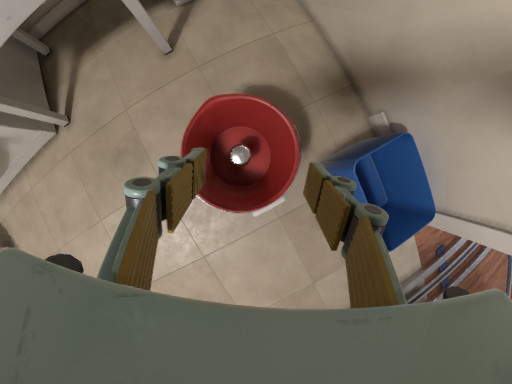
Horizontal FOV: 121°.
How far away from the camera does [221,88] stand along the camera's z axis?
2.548 feet

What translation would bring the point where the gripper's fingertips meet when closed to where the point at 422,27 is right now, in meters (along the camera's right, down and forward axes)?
(0.387, -0.373, 0.175)

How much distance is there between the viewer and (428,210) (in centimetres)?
61.6

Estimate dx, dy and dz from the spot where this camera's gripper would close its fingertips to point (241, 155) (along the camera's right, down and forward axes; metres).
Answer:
(-0.042, -0.094, 0.485)

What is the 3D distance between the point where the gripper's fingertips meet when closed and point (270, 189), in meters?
0.443

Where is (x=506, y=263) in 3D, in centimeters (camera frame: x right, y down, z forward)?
(178.6, 51.0, 99.9)

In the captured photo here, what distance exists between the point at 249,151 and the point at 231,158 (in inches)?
2.19

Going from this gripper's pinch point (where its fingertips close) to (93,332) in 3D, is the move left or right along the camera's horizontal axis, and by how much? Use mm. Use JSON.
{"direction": "left", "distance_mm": 21}

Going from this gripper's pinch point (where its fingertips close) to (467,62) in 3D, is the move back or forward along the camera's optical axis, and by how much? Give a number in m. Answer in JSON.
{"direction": "forward", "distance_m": 0.118}

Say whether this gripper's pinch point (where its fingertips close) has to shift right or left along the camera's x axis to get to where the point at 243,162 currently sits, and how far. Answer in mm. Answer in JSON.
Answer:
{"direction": "left", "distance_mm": 36}

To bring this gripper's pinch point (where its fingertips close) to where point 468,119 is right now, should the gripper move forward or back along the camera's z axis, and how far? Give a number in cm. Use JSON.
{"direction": "forward", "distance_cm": 19.6}

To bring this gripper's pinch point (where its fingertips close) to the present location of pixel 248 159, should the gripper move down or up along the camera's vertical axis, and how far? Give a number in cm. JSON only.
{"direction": "up", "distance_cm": 8.3}

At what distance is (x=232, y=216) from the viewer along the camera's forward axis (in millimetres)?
828

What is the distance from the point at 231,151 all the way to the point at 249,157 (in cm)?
5.4

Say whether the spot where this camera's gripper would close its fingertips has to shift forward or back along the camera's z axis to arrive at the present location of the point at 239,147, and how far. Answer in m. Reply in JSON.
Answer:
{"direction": "forward", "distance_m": 0.483}

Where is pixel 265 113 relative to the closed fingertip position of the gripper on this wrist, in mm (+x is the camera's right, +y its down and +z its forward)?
(24, -194, 405)

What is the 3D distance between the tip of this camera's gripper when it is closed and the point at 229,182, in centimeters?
61.8

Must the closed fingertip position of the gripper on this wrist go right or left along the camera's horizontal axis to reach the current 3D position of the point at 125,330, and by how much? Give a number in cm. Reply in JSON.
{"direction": "left", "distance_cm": 1.7}

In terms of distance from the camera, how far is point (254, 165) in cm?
81.0

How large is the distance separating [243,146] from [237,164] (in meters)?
0.055
